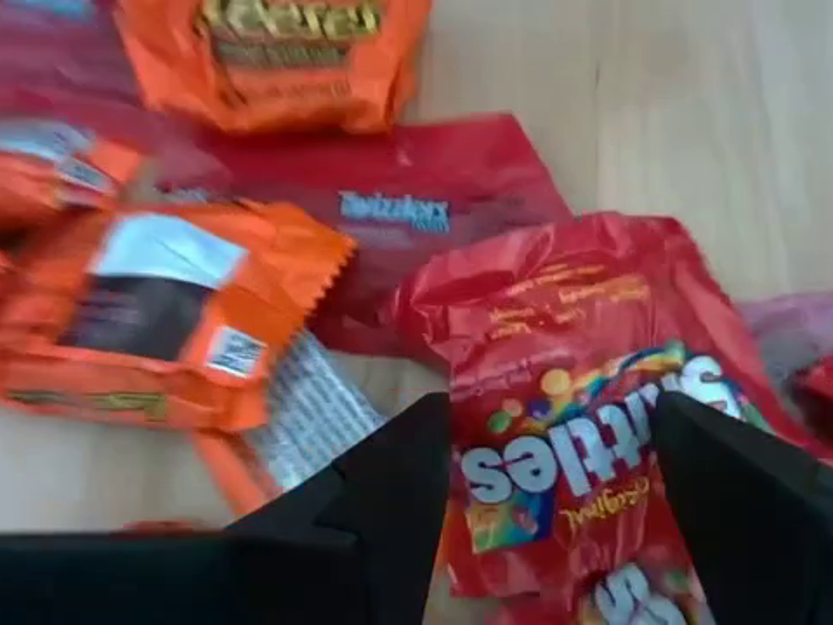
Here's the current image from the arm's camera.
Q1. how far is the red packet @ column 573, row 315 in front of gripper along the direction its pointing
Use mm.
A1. Approx. 12 mm.

